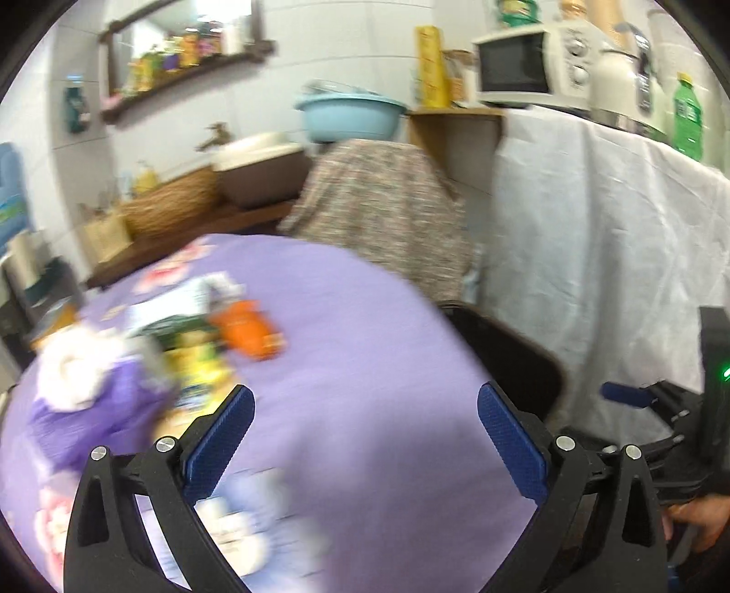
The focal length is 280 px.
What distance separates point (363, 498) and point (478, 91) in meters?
1.009

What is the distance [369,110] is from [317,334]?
678mm

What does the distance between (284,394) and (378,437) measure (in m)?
0.080

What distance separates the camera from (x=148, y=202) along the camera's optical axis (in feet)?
1.834

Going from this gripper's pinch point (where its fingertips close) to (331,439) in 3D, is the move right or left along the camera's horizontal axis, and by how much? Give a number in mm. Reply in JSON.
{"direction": "left", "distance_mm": 23}

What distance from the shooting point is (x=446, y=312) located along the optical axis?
52.4cm

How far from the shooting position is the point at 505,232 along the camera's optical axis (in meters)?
0.585

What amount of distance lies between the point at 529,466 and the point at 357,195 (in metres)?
0.710

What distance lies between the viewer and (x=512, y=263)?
1.915 ft

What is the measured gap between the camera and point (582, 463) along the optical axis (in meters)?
0.050

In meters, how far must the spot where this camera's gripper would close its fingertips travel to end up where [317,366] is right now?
0.100

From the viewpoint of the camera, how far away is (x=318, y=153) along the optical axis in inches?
30.55

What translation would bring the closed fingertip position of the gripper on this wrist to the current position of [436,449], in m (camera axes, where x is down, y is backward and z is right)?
(0.056, -0.027, 0.045)

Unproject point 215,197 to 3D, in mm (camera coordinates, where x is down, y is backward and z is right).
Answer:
(-323, -698, -448)

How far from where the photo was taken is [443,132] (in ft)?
3.407

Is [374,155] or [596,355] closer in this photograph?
[596,355]

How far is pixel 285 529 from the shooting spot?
12.2cm

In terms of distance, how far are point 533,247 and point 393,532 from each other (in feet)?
1.865

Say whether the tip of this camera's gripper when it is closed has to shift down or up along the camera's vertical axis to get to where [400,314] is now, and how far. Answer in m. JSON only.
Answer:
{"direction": "up", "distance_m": 0.028}

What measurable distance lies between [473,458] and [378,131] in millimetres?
799

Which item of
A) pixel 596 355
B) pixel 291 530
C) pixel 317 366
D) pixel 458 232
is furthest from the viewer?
pixel 458 232

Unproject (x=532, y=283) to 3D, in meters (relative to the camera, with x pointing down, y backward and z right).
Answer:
(-0.050, -0.530, 0.360)

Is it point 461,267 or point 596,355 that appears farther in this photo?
point 461,267

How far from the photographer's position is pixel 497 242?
2.079 ft

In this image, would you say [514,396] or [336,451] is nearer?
[336,451]

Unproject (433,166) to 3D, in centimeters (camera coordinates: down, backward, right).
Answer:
(-41.5, -73.8, 19.7)

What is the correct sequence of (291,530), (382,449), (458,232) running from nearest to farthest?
1. (291,530)
2. (382,449)
3. (458,232)
